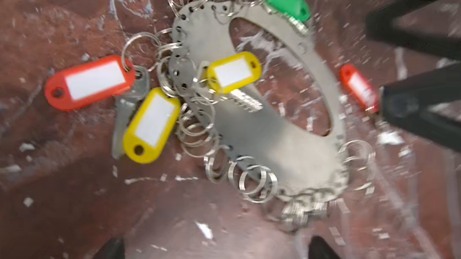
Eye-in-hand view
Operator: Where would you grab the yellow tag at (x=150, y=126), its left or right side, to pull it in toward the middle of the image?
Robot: right
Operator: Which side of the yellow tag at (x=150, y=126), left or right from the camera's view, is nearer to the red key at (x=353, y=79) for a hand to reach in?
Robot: right
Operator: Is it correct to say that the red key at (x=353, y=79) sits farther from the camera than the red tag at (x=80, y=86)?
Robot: yes
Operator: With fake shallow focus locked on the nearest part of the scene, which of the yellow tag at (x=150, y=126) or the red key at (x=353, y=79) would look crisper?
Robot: the yellow tag
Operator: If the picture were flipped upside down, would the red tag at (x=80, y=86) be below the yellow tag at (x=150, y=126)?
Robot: yes
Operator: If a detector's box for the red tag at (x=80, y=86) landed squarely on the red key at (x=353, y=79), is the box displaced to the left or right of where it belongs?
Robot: right
